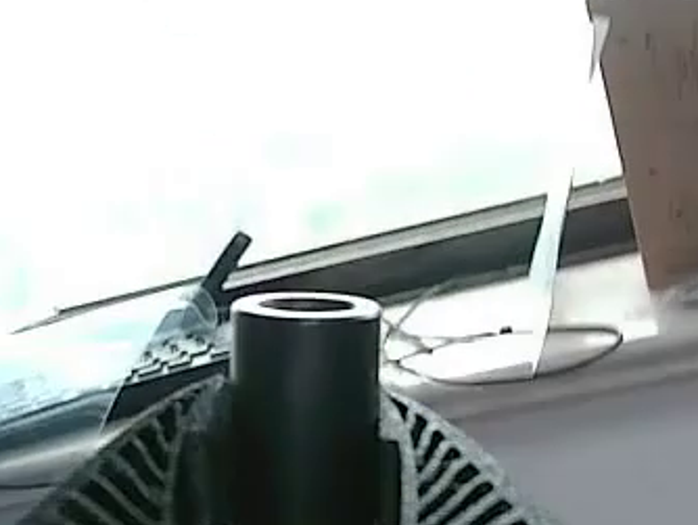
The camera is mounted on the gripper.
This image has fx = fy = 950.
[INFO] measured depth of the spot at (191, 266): 879 millimeters
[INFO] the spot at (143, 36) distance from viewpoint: 830 millimeters
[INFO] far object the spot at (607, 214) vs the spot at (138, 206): The spot at (138, 206)
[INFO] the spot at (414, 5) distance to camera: 780 millimeters
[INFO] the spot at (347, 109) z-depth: 810 millimeters
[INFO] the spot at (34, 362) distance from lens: 775 millimeters
